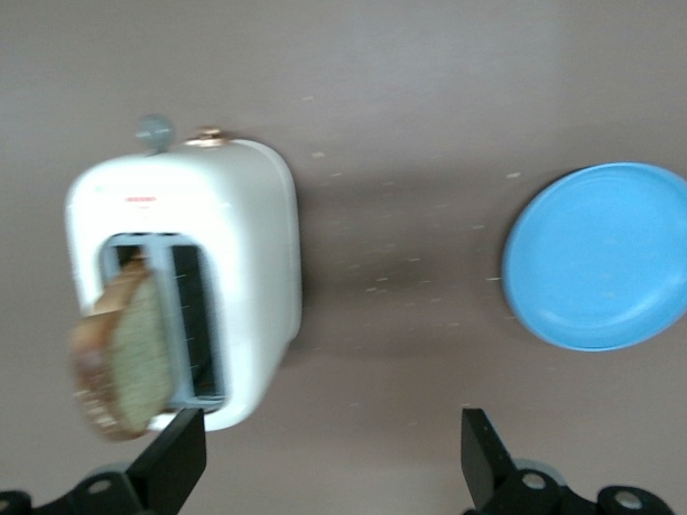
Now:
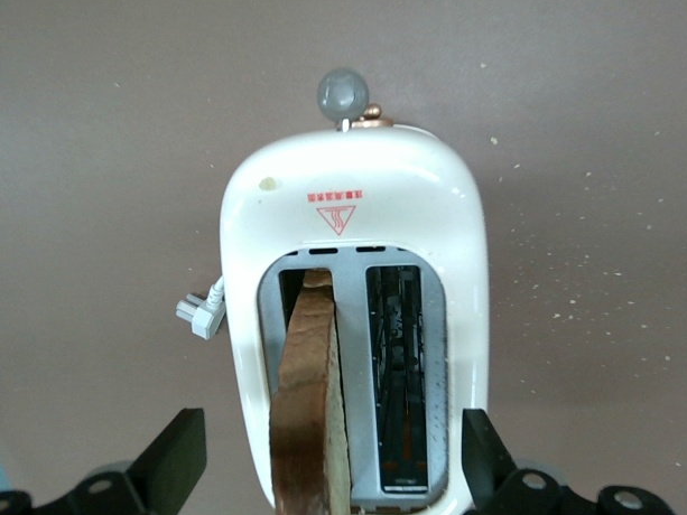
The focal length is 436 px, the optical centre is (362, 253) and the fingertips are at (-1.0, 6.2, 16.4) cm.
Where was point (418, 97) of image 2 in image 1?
[259, 119]
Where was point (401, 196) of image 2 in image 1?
[183, 201]
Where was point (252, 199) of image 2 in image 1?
[85, 198]
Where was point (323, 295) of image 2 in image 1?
[142, 262]
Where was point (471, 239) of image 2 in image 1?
[235, 231]
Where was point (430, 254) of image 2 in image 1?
[204, 240]
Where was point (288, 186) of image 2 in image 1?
[107, 191]
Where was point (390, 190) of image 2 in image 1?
[176, 197]
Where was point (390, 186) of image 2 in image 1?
[174, 195]
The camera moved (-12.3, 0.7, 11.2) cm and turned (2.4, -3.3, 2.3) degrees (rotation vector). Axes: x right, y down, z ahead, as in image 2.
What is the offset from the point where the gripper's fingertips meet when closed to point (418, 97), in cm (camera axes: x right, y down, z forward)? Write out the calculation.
Same point in image 1: (259, 119)
Lens distortion: small
Without the rotation = (259, 119) rotated by (-2.4, 3.3, -2.3) degrees = (281, 144)
Parallax in x = 281 - 418 = -137 px
Pixels from centre = 281 - 362 = -81 px
Depth = (focal length * move right - pixels from centre * move ahead) / parallax = (436 * (-12.3) - (-81) * 11.2) / (-137) = (-5362.8 - (-907.2)) / (-137) = -4455.6 / (-137) = 32.5 cm
Right of the camera = (x - centre x) * depth / focal length = (418 - 362) * 32.5 / 436 = 4.2 cm
Down from the camera = (y - centre y) * depth / focal length = (97 - 253) * 32.5 / 436 = -11.6 cm
From the fingertips = (right, down, depth) - fingertips = (4.2, -11.6, 32.5) - (-1.0, 6.2, 16.4) = (5.2, -17.8, 16.1) cm
Between the fingers? no
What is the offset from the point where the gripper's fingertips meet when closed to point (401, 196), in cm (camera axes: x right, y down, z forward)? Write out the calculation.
Same point in image 1: (183, 201)
Lens distortion: small
Without the rotation = (183, 201) rotated by (-2.4, 3.3, -2.3) degrees = (211, 227)
Parallax in x = 211 - 401 = -190 px
Pixels from centre = 211 - 362 = -151 px
Depth = (focal length * move right - pixels from centre * move ahead) / parallax = (436 * (-12.3) - (-151) * 11.2) / (-190) = (-5362.8 - (-1691.2)) / (-190) = -3671.6 / (-190) = 19.3 cm
Right of the camera = (x - centre x) * depth / focal length = (401 - 362) * 19.3 / 436 = 1.7 cm
Down from the camera = (y - centre y) * depth / focal length = (196 - 253) * 19.3 / 436 = -2.5 cm
From the fingertips = (right, down, depth) - fingertips = (1.7, -2.5, 19.3) - (-1.0, 6.2, 16.4) = (2.7, -8.7, 2.9) cm
Between the fingers? no
